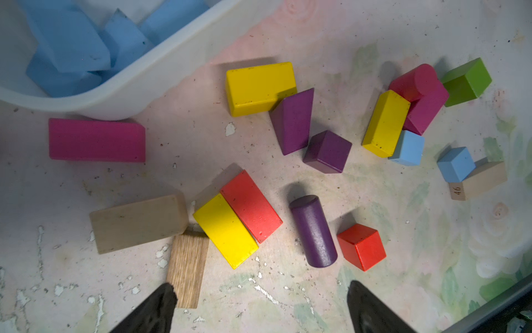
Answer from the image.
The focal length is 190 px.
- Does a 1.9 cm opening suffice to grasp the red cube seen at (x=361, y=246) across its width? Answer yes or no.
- no
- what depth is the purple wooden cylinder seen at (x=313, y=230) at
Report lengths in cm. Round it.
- 17 cm
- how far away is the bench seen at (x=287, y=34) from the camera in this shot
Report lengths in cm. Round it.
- 19 cm
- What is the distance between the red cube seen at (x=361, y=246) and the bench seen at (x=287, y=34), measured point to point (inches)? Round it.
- 8 in
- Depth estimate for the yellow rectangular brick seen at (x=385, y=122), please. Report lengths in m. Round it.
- 0.20 m
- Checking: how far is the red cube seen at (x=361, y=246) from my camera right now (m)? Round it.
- 0.18 m
